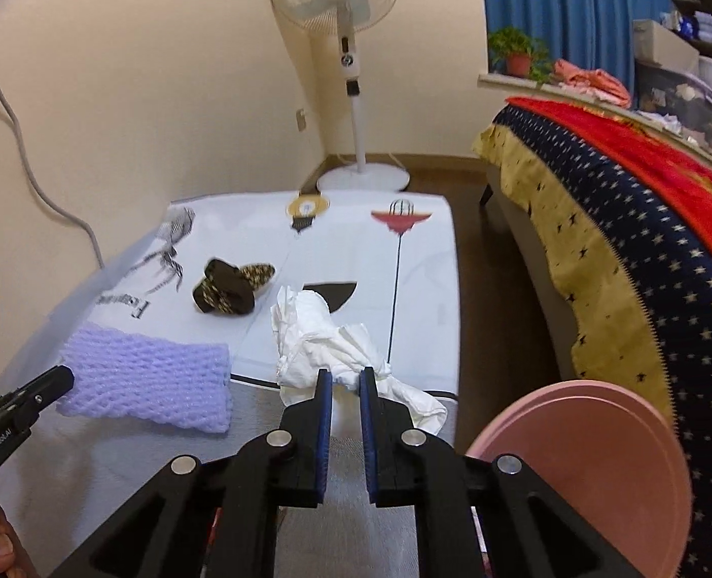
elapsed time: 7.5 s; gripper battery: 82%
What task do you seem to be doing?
I seem to be clearing crumpled items off the table, probably into the pink bin.

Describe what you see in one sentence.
A black two-jawed gripper is over a cloth-covered table with several soft items on it, in a room with a standing fan, a pink bin and a bed with a star-patterned cover.

Compute the depth of the spot at pixel (340, 229) in camera coordinates. (in mm)
397

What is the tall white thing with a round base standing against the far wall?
A standing fan

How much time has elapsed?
7.5 s

At what distance from the camera does the spot at pixel (164, 144) appear (mm)?
463

Depth-wise, the spot at pixel (315, 264) or the crumpled white tissue at pixel (330, 342): which comes first?
crumpled white tissue at pixel (330, 342)

